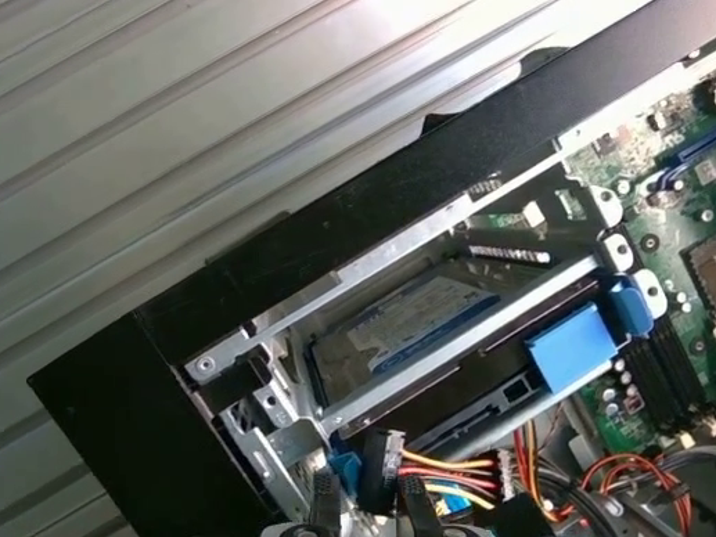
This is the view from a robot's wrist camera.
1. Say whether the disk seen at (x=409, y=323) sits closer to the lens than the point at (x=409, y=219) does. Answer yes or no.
No.
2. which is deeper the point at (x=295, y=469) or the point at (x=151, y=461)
The point at (x=295, y=469).
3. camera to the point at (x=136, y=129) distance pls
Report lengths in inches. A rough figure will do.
12 inches.
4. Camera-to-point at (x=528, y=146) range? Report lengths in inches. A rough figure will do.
6 inches.
